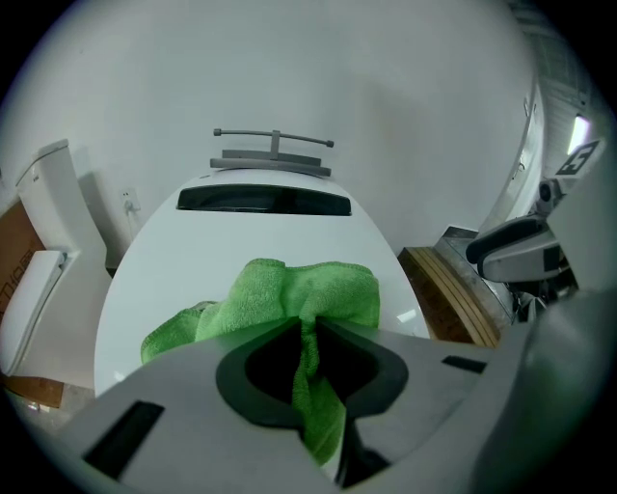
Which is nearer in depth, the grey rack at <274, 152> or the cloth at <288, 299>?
the cloth

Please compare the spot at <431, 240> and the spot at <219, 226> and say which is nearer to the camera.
the spot at <219, 226>

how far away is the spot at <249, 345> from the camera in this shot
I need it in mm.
63 millimetres

